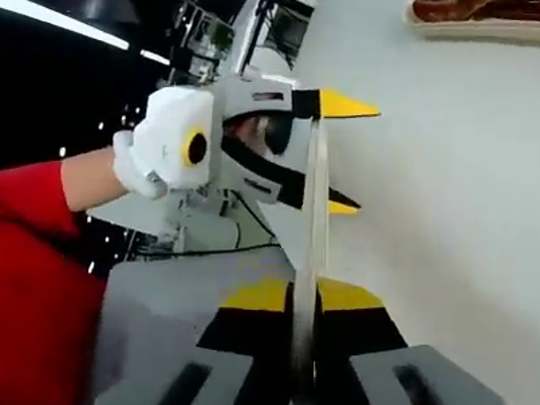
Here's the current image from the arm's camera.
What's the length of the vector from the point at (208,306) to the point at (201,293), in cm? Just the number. 2.5
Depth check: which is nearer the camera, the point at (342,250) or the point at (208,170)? point at (208,170)
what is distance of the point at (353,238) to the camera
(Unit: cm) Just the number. 26.7
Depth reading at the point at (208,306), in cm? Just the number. 33.0
